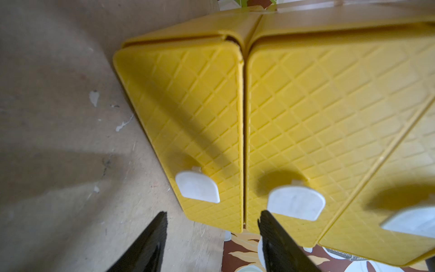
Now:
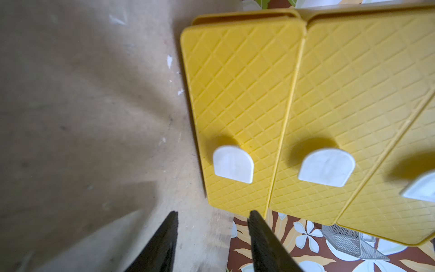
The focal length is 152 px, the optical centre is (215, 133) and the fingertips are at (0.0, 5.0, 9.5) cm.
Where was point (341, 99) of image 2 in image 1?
[302, 134]
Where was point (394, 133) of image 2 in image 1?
[367, 168]
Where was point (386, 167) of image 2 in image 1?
[364, 197]
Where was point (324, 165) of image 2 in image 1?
[292, 200]
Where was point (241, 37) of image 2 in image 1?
[174, 62]
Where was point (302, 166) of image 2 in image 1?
[269, 199]
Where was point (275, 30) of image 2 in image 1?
[208, 54]
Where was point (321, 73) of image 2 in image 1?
[275, 106]
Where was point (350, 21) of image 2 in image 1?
[300, 48]
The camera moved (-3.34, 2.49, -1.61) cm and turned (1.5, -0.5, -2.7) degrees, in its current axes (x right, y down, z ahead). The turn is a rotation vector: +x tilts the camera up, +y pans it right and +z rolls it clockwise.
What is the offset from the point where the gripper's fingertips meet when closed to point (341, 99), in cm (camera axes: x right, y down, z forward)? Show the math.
Match in image 1: (302, 134)
Lens distortion: small
Without the rotation = (302, 134) rotated by (-1.5, 0.5, 2.7) degrees = (304, 142)
Shift in y = 142 - 99 = 43 px
Pixels from centre = 142 - 133 = 9 px
Depth = (focal length × move down - pixels from centre × move ahead) / shift = (152 × 2.49 - 9 × (-1.61)) / 43 = (378.48 - (-14.49)) / 43 = 392.97 / 43 = 9.1 cm
Right of the camera ≈ 7.5 cm
Down from the camera ≈ -1.9 cm
From the fingertips = (right, down, depth) - fingertips = (7.5, -1.9, 9.1) - (0.0, 5.0, 9.5) = (7.5, -6.9, -0.4) cm
Between the fingers? no
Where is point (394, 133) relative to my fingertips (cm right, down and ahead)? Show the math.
Match in image 1: (367, 168)
Lens distortion: small
Without the rotation = (367, 168) rotated by (-1.5, 0.5, 2.7) degrees = (369, 180)
Shift in y = 180 - 133 = 47 px
Pixels from centre = 180 - 133 = 47 px
Depth = (focal length × move down - pixels from centre × move ahead) / shift = (152 × 2.49 - 47 × (-1.61)) / 47 = (378.48 - (-75.67)) / 47 = 454.15 / 47 = 9.7 cm
Right of the camera = (x - centre x) × depth / focal length = (394 - 215) × 9.7 / 152 = 11.4 cm
Down from the camera = (y - centre y) × depth / focal length = (133 - 133) × 9.7 / 152 = 0.0 cm
From the fingertips = (right, down, depth) - fingertips = (11.4, 0.0, 9.7) - (0.0, 5.0, 9.5) = (11.4, -5.0, 0.2) cm
Between the fingers? no
